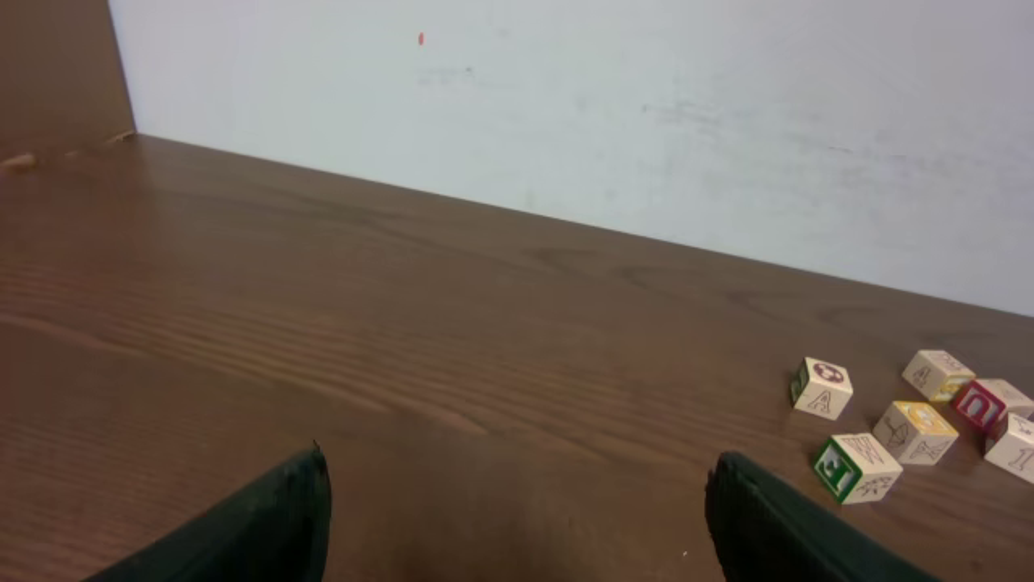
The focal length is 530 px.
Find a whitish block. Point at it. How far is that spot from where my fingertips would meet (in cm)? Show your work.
Where the fingertips would meet: at (516, 477), depth ≈ 9.5 cm
Whitish block: at (939, 374), depth ≈ 41.3 cm
Ahead = object depth - fingertip depth = 41.3 - 9.5 = 31.8 cm
Right of the fingertips ≈ 33.3 cm
Down from the fingertips ≈ 3.2 cm
Straight-line distance = sqrt(ahead^2 + right^2 + down^2) = sqrt(31.8^2 + 33.3^2 + 3.2^2) = 46.2 cm
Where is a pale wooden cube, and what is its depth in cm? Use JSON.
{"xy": [913, 430], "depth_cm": 34.6}
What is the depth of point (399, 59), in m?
0.56
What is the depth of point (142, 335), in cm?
35.1
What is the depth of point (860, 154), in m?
0.53
